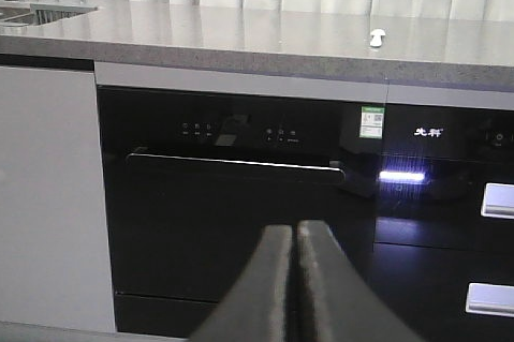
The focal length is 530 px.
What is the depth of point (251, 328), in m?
0.077
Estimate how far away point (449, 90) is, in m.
1.012
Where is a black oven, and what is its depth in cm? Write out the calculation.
Location: (204, 168)
Endpoints: (107, 209), (374, 226)
Span in pixels = sqrt((374 - 107)**2 + (226 - 209)**2) = 268 px
Real span ~ 57.4 cm
Distance from the camera = focal length * real span / span in pixels = 530 * 57.4 / 268 = 113.5 cm
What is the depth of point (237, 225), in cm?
115.6
